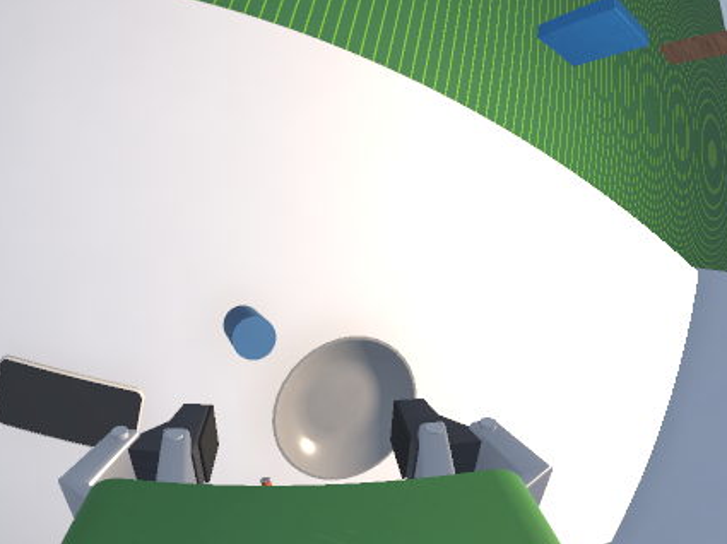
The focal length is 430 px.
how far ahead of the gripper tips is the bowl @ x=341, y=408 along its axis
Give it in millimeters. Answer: 269 millimeters
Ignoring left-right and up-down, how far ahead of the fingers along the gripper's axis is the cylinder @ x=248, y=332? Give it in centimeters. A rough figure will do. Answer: 21 centimeters
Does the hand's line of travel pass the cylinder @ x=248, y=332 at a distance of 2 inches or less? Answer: No
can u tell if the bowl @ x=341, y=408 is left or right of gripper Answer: Right
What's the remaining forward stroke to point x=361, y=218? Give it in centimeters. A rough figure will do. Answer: 31 centimeters
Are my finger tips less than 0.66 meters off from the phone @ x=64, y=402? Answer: Yes
